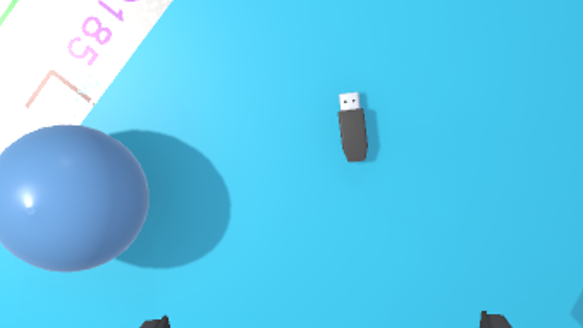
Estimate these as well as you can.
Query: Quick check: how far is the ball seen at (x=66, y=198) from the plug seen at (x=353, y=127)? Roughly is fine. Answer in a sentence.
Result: In the real scene, the ball seen at (x=66, y=198) and the plug seen at (x=353, y=127) are separated by 4 inches, point to point.
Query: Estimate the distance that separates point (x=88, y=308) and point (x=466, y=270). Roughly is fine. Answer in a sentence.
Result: As the crow flies, point (x=88, y=308) to point (x=466, y=270) is 7 inches.
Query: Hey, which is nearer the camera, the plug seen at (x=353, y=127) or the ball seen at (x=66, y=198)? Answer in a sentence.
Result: Weighing the plug seen at (x=353, y=127) against the ball seen at (x=66, y=198) for camera distance, the nearer is the ball.
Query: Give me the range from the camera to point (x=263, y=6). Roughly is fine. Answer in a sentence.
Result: Looking through the camera, point (x=263, y=6) is about 10 inches away.
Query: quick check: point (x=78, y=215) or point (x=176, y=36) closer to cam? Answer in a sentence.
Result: Of point (x=78, y=215) and point (x=176, y=36), the shallower in depth is point (x=78, y=215).
